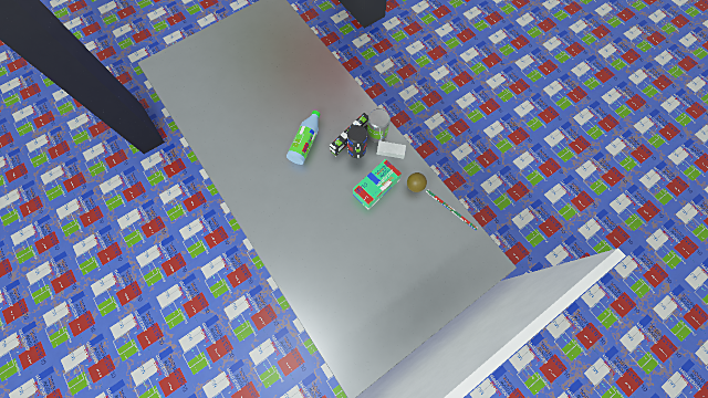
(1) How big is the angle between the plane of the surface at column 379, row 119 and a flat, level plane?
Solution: 2°
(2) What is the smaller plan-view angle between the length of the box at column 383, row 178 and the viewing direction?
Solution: 46°
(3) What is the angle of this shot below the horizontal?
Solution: 71°
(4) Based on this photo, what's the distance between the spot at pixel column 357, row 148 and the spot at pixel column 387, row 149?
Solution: 4.6 inches
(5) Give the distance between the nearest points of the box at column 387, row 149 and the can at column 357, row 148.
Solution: 1.5 inches
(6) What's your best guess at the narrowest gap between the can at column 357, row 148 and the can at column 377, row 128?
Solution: 1.2 inches
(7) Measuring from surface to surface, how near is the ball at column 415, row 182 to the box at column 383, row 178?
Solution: 1.0 inches
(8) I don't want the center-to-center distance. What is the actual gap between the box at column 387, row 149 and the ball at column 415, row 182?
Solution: 3.0 inches
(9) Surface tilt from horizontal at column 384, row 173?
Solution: 0°
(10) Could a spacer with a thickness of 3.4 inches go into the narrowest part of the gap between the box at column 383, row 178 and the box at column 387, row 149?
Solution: nope
